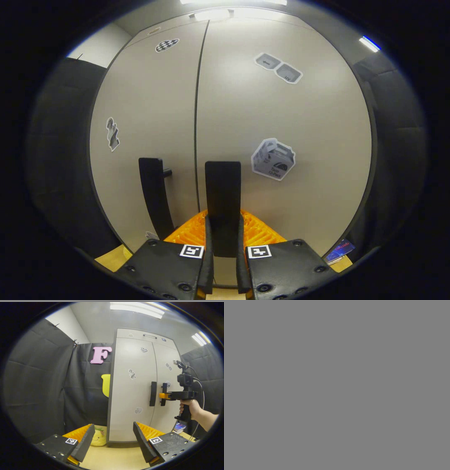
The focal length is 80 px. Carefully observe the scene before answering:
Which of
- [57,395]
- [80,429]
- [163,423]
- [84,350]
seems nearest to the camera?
[80,429]

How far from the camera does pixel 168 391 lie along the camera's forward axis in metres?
0.37

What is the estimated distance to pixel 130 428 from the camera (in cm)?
38.5

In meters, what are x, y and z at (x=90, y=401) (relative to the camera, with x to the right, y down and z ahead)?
(-0.278, 0.227, 0.933)

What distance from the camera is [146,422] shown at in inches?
14.88

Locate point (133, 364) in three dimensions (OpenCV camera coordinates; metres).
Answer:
(0.124, -0.137, 0.396)

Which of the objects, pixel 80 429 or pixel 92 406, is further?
pixel 92 406

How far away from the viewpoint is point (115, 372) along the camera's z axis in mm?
403

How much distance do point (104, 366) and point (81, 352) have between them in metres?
0.51

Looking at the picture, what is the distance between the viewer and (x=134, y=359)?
39.7cm

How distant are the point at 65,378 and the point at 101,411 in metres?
0.73

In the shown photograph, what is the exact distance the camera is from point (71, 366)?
0.95m

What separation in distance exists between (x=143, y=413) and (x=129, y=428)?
0.456 ft

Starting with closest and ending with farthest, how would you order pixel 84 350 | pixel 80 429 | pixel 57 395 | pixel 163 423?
pixel 80 429 < pixel 163 423 < pixel 57 395 < pixel 84 350

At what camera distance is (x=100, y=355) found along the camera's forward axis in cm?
104.2

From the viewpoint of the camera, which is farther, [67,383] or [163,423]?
[67,383]

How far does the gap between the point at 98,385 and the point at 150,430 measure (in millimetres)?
892

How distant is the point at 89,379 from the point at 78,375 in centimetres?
18.2

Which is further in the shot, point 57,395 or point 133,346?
point 57,395

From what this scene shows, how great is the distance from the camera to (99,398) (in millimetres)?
930

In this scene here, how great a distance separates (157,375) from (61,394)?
3.496 feet

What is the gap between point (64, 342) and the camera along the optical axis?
30.62 inches

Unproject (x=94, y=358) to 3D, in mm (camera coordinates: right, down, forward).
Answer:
(-268, -462, 1027)
